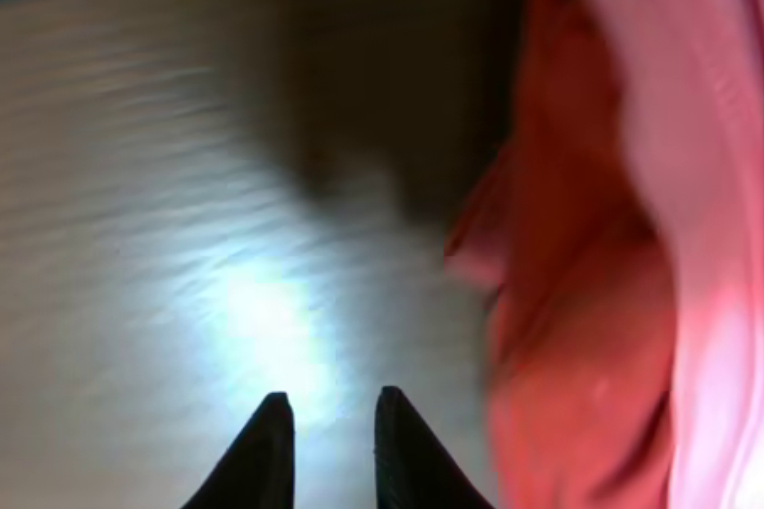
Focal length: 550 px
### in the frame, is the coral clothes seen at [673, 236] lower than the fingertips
No.

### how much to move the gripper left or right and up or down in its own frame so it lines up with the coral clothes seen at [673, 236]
In the end effector's frame, pointing the fingers straight at the coral clothes seen at [673, 236] calls for a shift of 6.3 cm to the right and 2.9 cm up.

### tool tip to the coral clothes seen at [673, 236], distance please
About 7.2 cm from the coral clothes seen at [673, 236].

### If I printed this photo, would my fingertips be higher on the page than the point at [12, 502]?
Yes.

